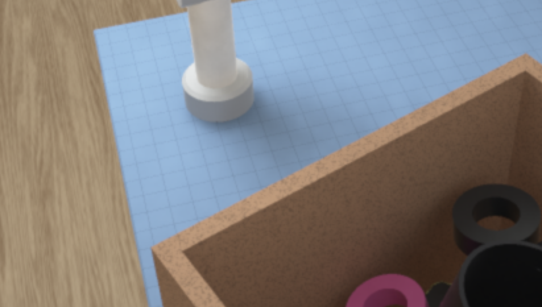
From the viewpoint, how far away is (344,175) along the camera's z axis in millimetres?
636

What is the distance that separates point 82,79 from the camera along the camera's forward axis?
242.6cm

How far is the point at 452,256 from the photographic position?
0.785 meters

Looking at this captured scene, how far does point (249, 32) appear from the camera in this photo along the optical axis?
1.086 m

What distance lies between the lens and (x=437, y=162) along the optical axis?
69.0 centimetres

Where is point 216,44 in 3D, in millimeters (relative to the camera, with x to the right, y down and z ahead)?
(-51, -103, 930)

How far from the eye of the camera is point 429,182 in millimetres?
699

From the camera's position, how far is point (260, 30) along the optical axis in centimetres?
108.6

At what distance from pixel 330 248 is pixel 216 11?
31.3 cm

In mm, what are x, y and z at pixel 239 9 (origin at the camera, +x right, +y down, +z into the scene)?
(-36, -162, 1116)

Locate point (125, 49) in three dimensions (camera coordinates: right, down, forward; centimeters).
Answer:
(-15.8, -11.3, 107.5)

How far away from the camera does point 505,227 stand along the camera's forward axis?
31.24 inches

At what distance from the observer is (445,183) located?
28.06 inches
